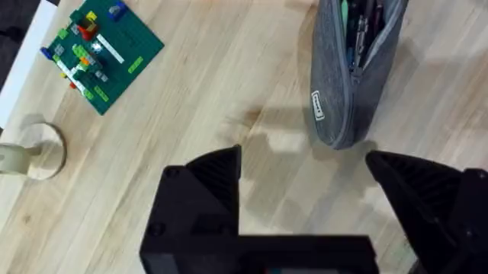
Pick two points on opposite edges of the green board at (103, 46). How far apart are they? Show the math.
Physical span ≈ 14.9 cm
Opposite edges: (70, 81), (135, 14)
Span in pixels = √((135 - 70)² + (81 - 14)²) = 93 px
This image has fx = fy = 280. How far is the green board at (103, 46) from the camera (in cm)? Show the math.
Distance from the camera = focal length · physical span / span in pixels = 280 · 14.9 / 93 = 44.9 cm
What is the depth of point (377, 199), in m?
0.389
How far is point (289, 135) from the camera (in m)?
0.412
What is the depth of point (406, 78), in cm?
38.1
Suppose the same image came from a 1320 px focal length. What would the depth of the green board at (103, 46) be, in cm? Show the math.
Distance from the camera = focal length · physical span / span in pixels = 1320 · 14.9 / 93 = 211.5 cm
